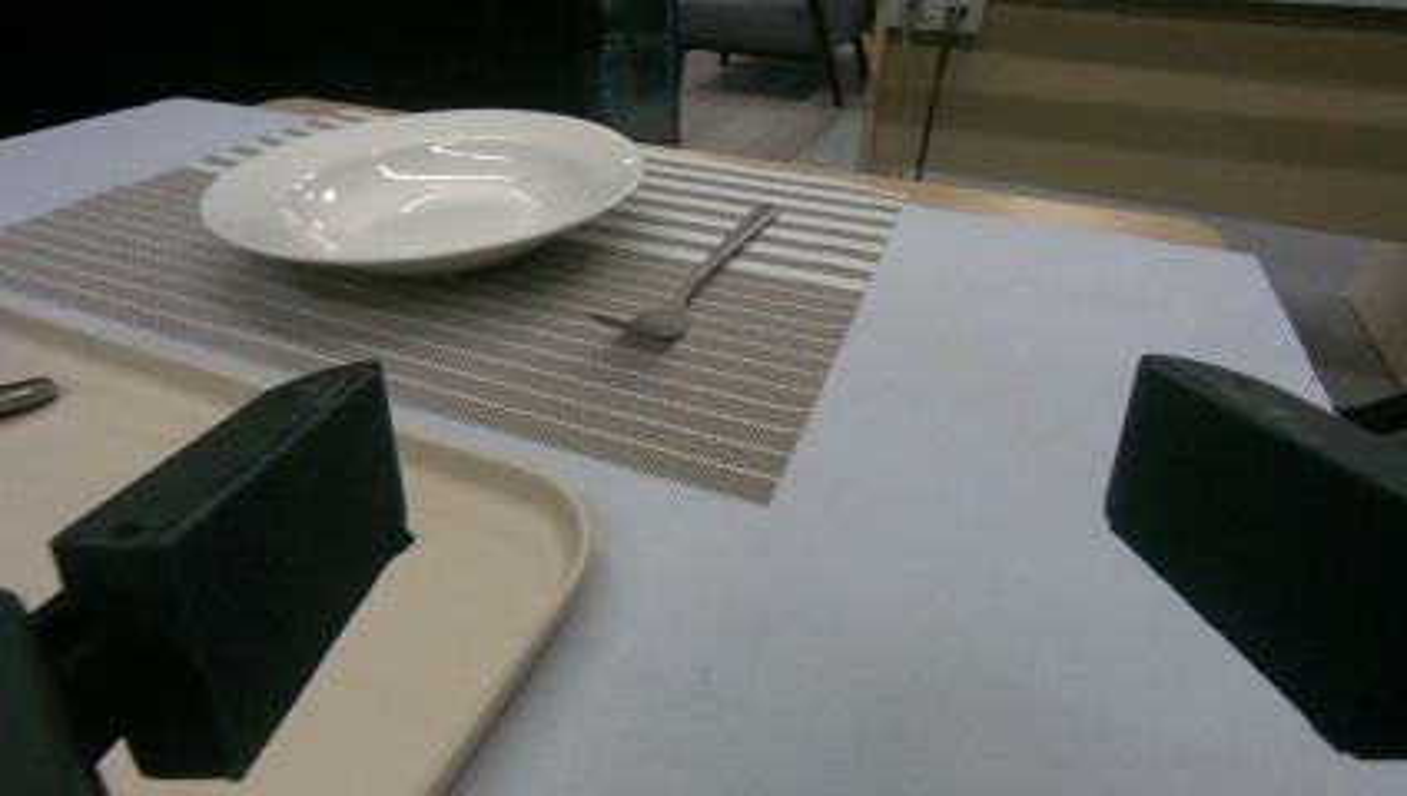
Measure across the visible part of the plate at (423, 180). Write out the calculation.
Actual size ≈ 20.5 cm
Opposite edges: (200, 210), (643, 176)
Size in pixels = √((643 - 200)² + (210 - 176)²) = 444 px
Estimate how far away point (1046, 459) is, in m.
0.246
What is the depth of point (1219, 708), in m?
0.172
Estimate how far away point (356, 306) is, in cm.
32.7
